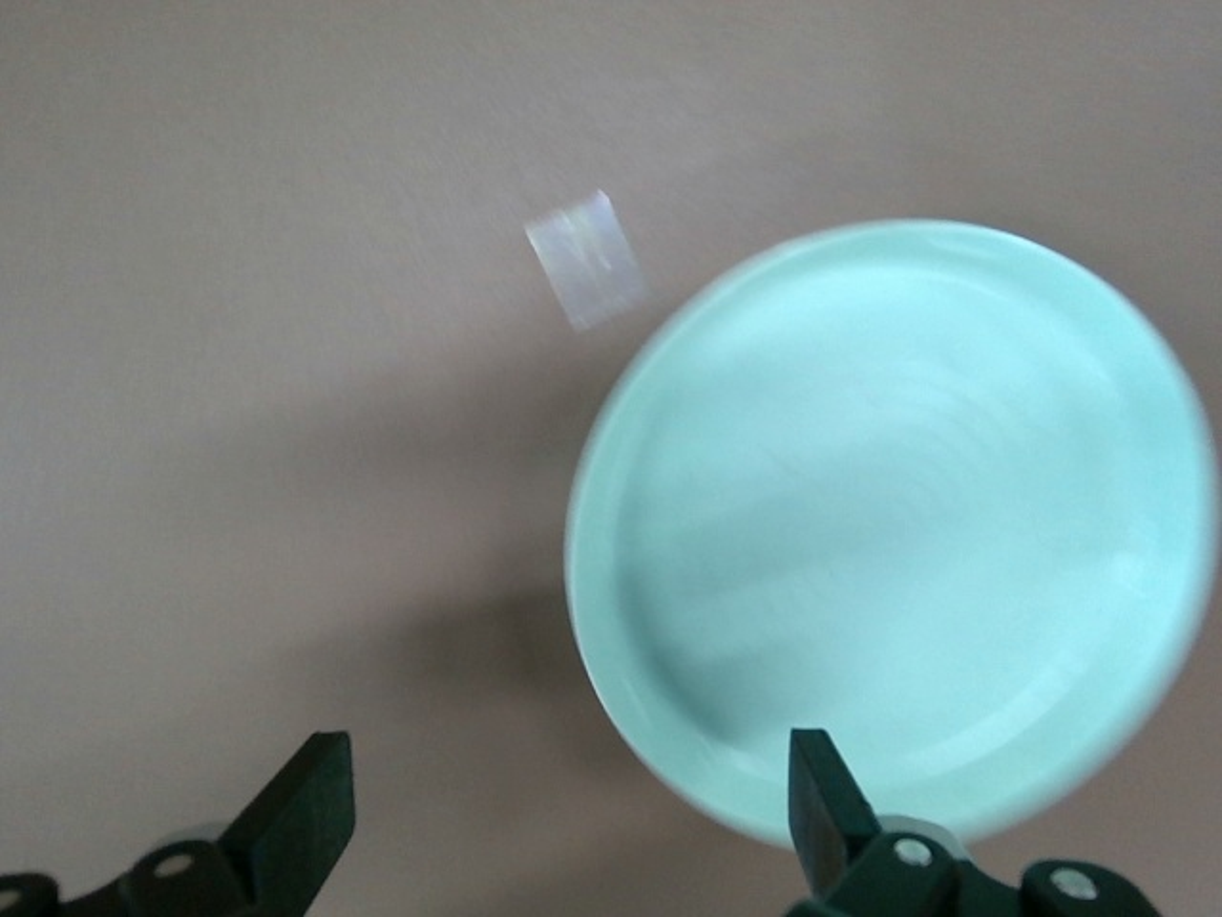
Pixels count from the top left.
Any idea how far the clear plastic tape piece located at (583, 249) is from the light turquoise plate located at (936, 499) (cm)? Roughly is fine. 13
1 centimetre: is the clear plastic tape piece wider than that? yes
